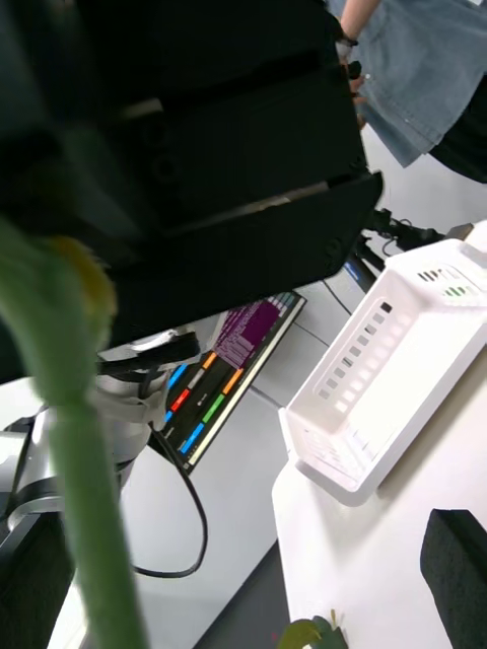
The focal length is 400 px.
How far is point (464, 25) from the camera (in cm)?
107.8
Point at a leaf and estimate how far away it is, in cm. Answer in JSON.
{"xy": [298, 634], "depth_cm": 43.8}
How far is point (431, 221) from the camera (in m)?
2.302
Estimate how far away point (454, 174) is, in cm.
225.1
